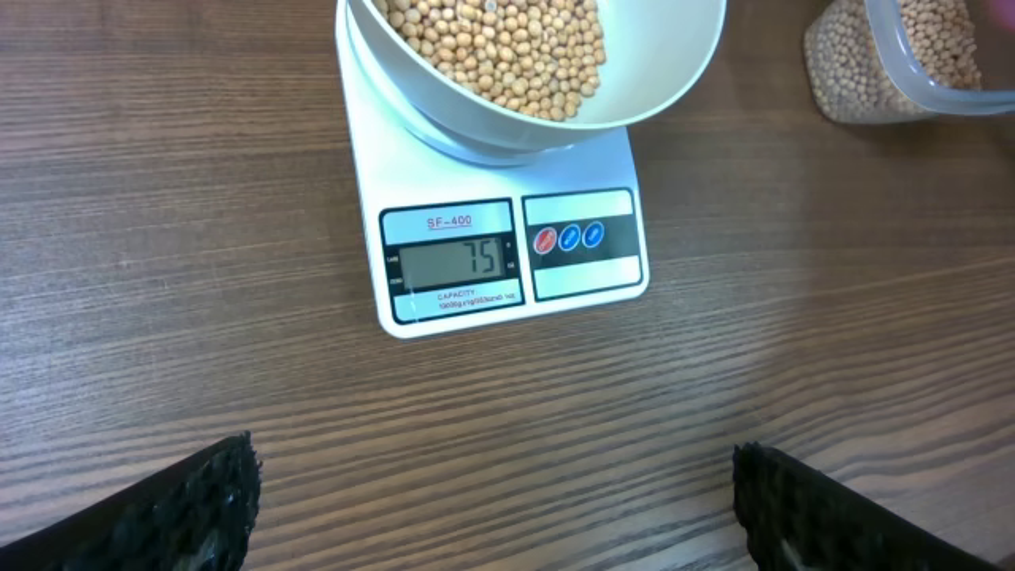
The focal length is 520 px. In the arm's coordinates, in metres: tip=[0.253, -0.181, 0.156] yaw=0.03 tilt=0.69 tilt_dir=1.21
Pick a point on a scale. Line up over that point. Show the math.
Scale: at (505, 230)
Where the gripper would land: (402, 411)
Gap right in the image ≈ 0.046 m
Gap up in the image ≈ 0.091 m
Image right, in the arm's axes = (cos(yaw), sin(yaw)) = (cos(0.03), sin(0.03)) = (1.000, 0.030)
Image up, in the arm's axes = (-sin(yaw), cos(yaw)) = (-0.030, 1.000)
Move = gap right × image right + gap up × image up = 0.046 × (1.000, 0.030) + 0.091 × (-0.030, 1.000) = (0.043, 0.092) m
Goal = tip + move = (0.253, -0.181) + (0.043, 0.092) = (0.296, -0.089) m
Length of the move = √(0.043² + 0.092²) = 0.102 m
Lined up before the move (within 0.02 m)? 0.102 ≥ 0.02, so no
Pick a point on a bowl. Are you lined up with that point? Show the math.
Bowl: at (660, 32)
Where the gripper would land: (402, 411)
Gap right in the image ≈ 0.108 m
Gap up in the image ≈ 0.182 m
Image right, in the arm's axes = (cos(yaw), sin(yaw)) = (cos(0.03), sin(0.03)) = (1.000, 0.030)
Image up, in the arm's axes = (-sin(yaw), cos(yaw)) = (-0.030, 1.000)
Move = gap right × image right + gap up × image up = 0.108 × (1.000, 0.030) + 0.182 × (-0.030, 1.000) = (0.103, 0.185) m
Goal = tip + move = (0.253, -0.181) + (0.103, 0.185) = (0.356, 0.004) m
Length of the move = √(0.103² + 0.185²) = 0.212 m
Lined up (within 0.02 m)? 0.212 ≥ 0.02, so no
